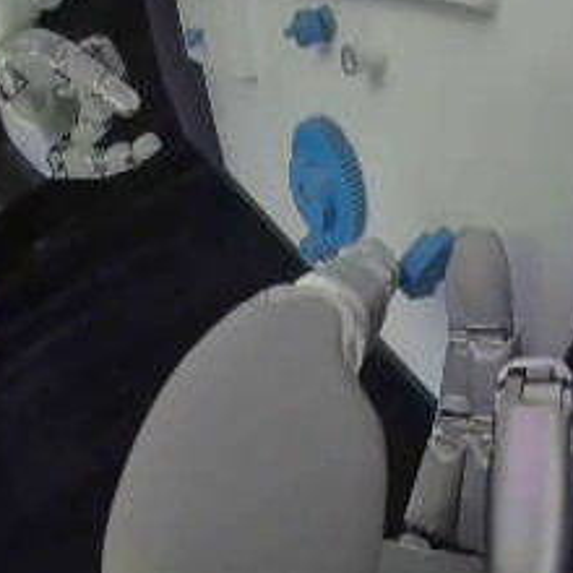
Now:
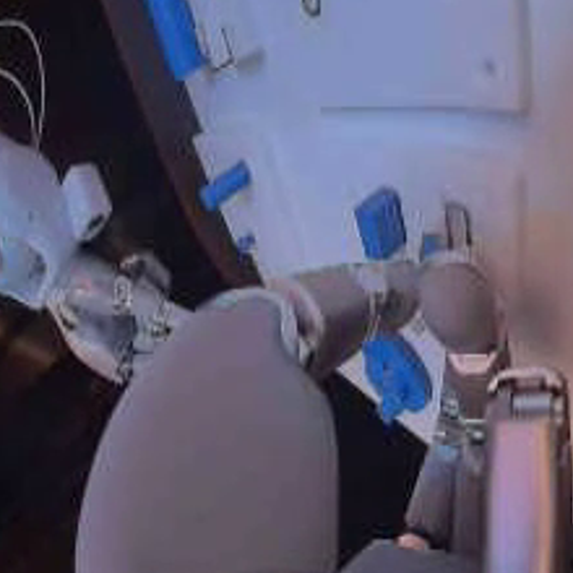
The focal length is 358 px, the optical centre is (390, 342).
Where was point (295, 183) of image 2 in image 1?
out of view
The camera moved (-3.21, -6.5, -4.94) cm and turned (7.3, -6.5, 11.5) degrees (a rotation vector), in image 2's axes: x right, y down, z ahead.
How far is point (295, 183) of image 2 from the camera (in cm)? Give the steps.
Match in image 1: out of view, so can't triangulate
Depth by eye ≈ 22.6 cm
